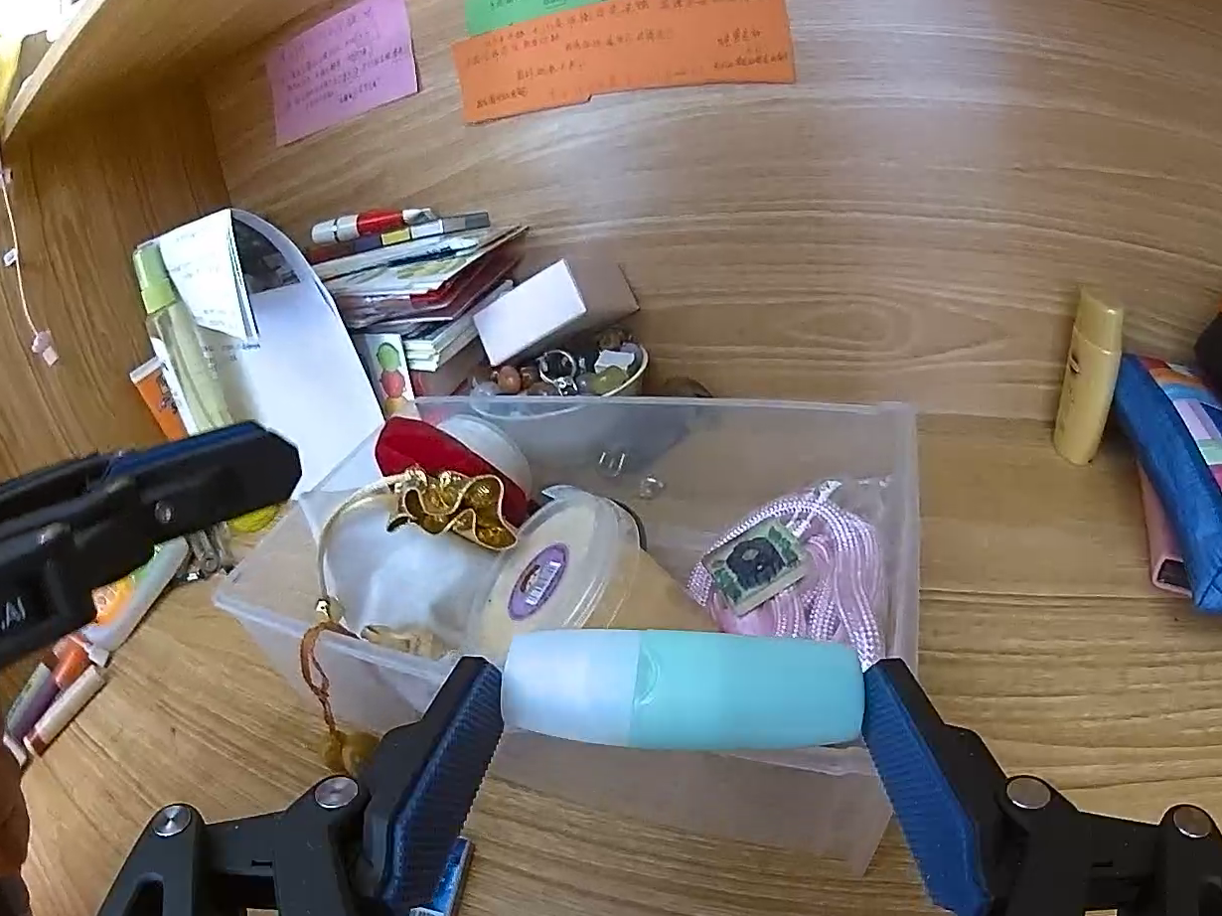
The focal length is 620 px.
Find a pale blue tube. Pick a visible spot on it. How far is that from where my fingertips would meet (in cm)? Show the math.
Where the fingertips would meet: at (683, 684), depth ≈ 12.9 cm
Pale blue tube: at (684, 687), depth ≈ 11.1 cm
Ahead = object depth - fingertip depth = 11.1 - 12.9 = -1.8 cm
Right of the fingertips ≈ 0.0 cm
Down from the fingertips ≈ -0.5 cm
Total distance = √(ahead² + right² + down²) = √((-1.8)² + 0.0² + (-0.5)²) = 1.9 cm
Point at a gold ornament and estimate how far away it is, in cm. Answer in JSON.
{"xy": [449, 507], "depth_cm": 20.2}
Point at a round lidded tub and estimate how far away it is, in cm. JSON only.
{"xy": [553, 564], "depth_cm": 19.1}
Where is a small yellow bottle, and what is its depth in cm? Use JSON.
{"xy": [1087, 377], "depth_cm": 28.0}
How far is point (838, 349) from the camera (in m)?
0.364
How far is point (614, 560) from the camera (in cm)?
17.3
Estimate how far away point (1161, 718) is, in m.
0.181
